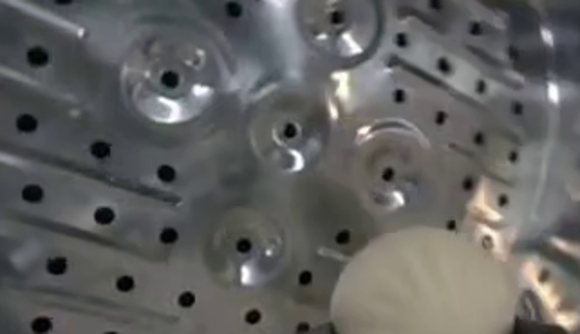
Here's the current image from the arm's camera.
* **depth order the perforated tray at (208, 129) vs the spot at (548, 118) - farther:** the spot at (548, 118)
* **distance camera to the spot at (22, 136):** 23 cm
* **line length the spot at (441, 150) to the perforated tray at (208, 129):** 11 cm
